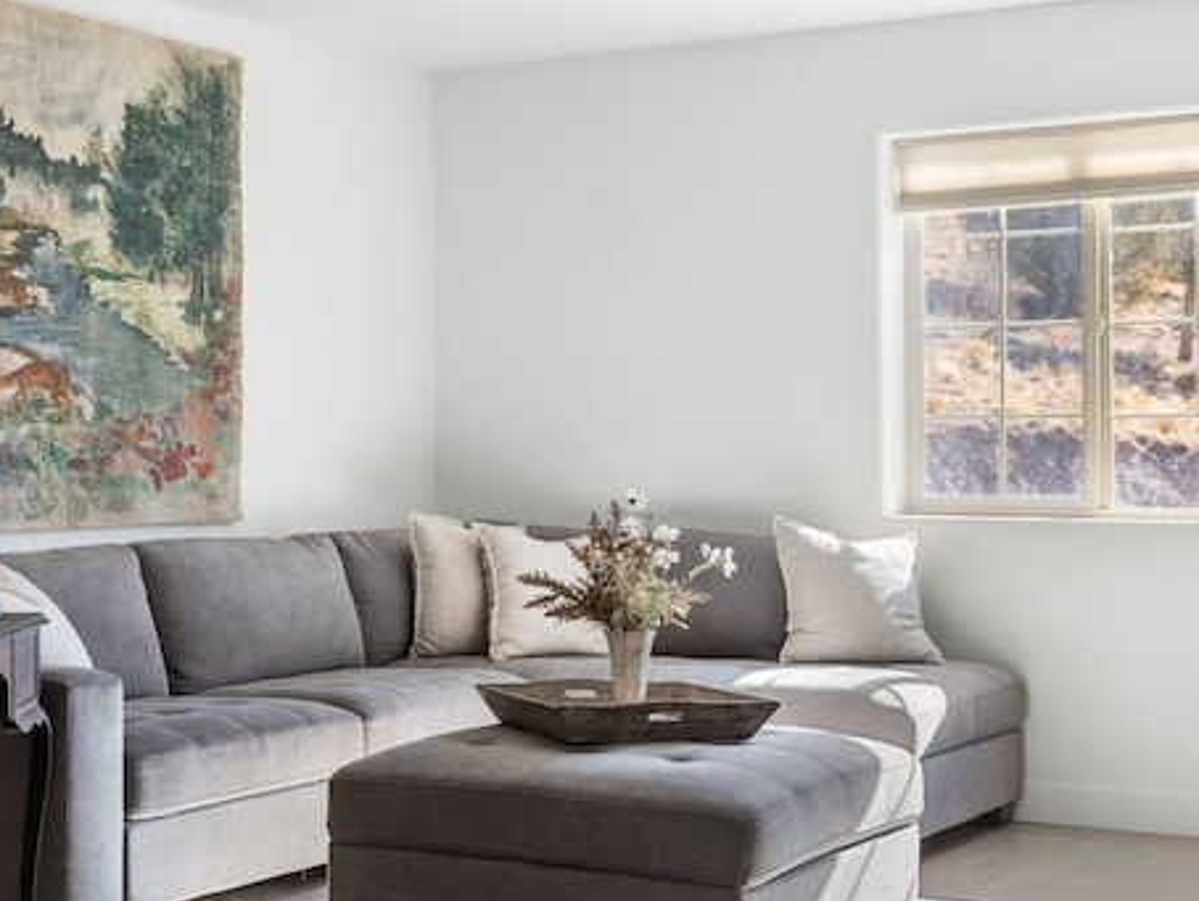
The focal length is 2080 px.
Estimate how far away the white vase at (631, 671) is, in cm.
470.7
